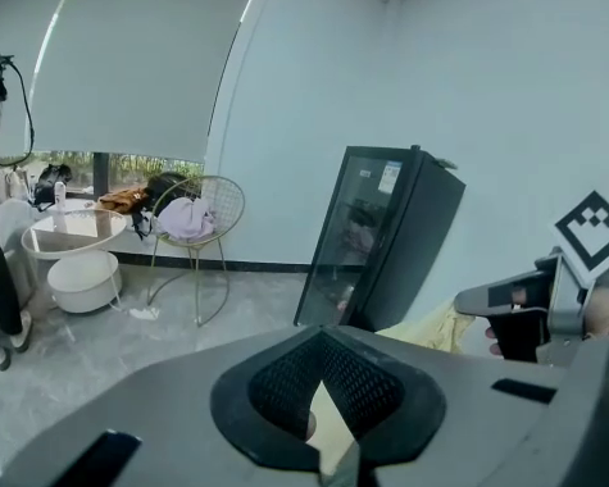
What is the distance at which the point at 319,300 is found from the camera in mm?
881

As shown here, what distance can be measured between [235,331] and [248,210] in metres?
0.776

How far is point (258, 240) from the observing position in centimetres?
142.2

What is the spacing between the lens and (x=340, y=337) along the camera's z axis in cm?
9.4

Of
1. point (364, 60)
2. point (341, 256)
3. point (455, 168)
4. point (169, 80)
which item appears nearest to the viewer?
point (455, 168)

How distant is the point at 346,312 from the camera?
688 mm

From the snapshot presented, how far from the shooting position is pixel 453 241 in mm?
705

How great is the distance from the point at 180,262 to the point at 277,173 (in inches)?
37.36

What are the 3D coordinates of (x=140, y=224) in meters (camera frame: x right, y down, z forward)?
(-1.069, -0.110, 1.055)

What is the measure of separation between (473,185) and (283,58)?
4.359 ft

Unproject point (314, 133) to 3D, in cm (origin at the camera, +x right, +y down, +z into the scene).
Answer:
(6.5, -76.3, 122.7)

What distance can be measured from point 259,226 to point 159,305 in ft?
2.697

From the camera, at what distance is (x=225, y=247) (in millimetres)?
1360

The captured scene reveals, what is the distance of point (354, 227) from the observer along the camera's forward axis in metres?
0.700

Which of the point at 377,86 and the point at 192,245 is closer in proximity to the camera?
the point at 192,245

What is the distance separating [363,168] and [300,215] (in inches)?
32.26

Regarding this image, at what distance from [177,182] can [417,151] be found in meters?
1.311

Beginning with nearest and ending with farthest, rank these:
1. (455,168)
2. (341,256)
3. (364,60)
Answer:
(455,168) < (341,256) < (364,60)

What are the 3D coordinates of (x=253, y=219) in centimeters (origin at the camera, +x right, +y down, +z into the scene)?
(-36.4, -16.7, 134.6)

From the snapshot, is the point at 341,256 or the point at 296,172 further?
the point at 296,172

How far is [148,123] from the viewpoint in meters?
0.946

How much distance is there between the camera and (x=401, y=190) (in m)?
0.516
